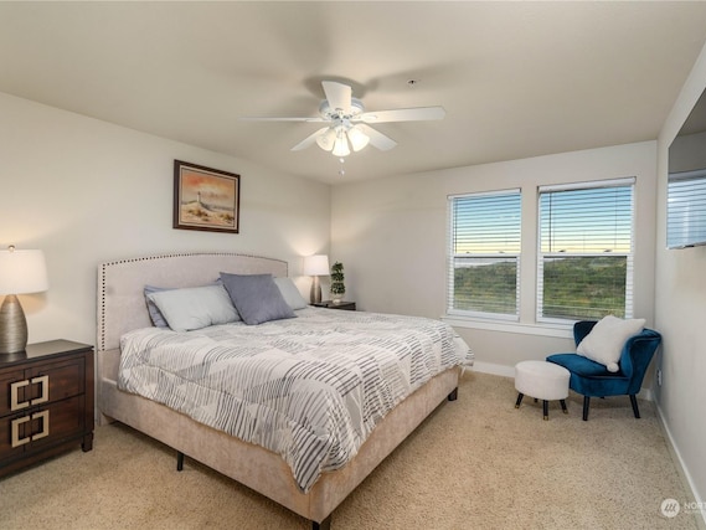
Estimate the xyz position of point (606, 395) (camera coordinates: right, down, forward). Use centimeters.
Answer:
(205, 105, 289)

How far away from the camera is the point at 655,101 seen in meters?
2.53

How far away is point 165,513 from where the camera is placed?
6.26 ft

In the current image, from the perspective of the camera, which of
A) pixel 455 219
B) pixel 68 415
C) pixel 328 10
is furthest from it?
pixel 455 219

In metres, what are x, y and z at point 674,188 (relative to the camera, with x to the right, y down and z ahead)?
(1.78, -0.43, 1.98)

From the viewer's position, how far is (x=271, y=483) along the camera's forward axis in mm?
1814

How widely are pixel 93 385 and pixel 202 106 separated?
218 cm

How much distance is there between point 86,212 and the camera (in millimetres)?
2898

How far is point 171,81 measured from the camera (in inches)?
92.3

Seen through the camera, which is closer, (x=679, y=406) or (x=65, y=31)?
(x=65, y=31)

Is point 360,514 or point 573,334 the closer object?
point 360,514

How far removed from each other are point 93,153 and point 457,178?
369cm

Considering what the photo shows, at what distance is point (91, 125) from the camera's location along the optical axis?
2.91 meters

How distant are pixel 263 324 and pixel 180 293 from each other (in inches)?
29.3

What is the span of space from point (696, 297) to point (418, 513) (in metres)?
1.95

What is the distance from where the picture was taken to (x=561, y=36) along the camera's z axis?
1.83m

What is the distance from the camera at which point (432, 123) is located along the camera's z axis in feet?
9.78

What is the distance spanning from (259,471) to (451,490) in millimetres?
1097

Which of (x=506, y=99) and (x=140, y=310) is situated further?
(x=140, y=310)

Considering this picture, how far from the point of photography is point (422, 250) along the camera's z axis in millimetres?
4668

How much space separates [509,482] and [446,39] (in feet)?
8.33

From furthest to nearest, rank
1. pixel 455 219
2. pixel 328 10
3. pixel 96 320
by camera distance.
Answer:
pixel 455 219 > pixel 96 320 > pixel 328 10

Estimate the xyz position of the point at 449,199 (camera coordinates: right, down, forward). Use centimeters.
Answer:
(122, -83, 450)
